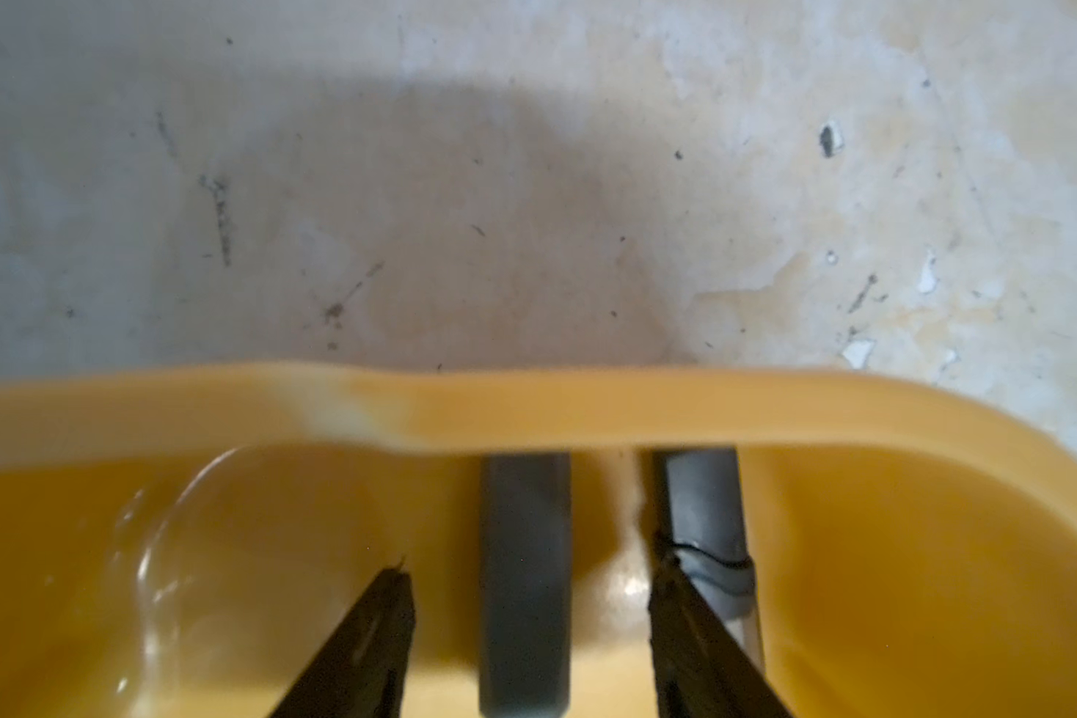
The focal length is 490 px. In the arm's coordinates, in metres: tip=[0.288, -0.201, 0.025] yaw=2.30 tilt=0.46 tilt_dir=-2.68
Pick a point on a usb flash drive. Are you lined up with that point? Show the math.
Usb flash drive: pixel (524, 647)
Going straight down, the gripper lands at: (540, 580)
Error right in the picture ≈ -0.003 m
Error up in the picture ≈ -0.012 m
Picture right, in the arm's axes = (cos(yaw), sin(yaw)) = (cos(2.30), sin(2.30)) = (-0.666, 0.746)
Picture up, in the arm's axes = (-sin(yaw), cos(yaw)) = (-0.746, -0.666)
Move = error right × picture right + error up × picture up = -0.003 × (-0.666, 0.746) + (-0.012) × (-0.746, -0.666) = (0.011, 0.006) m
New position = tip + move = (0.288, -0.201) + (0.011, 0.006) = (0.299, -0.195) m
Length of the move = √(0.011² + 0.006²) = 0.013 m
Lined up (within 0.02 m)? 0.013 < 0.02, so yes
